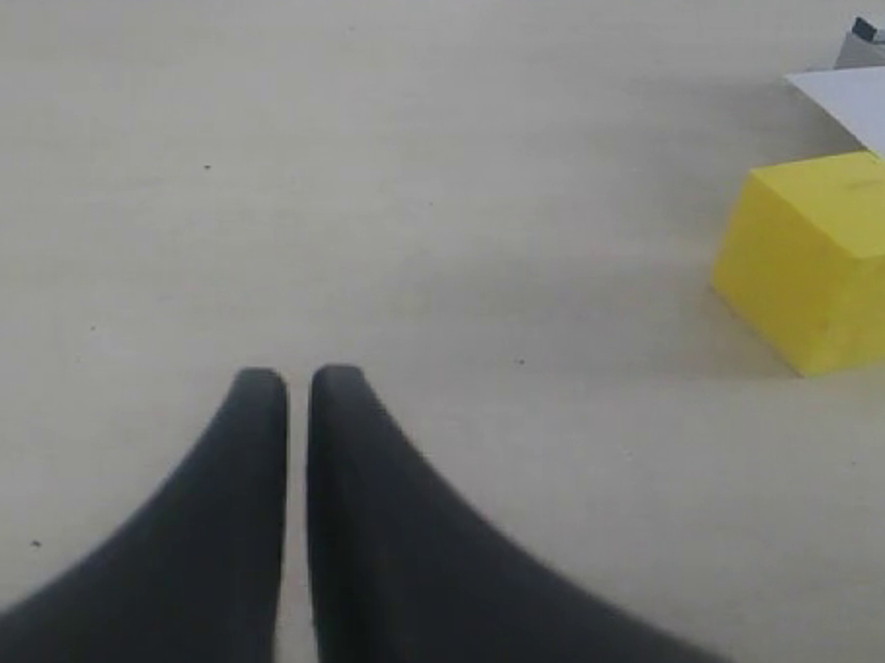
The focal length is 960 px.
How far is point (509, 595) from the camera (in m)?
0.068
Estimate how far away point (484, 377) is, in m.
0.379
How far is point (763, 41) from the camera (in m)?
0.640
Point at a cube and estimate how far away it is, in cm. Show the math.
Location: (837, 262)
Edge pixels: (821, 158), (821, 373)
Span in pixels = 373 − 158 = 215 px
True span ≈ 8.6 cm
Distance from the camera = focal length × true span ÷ span in pixels = 960 × 8.6 ÷ 215 = 38.4 cm
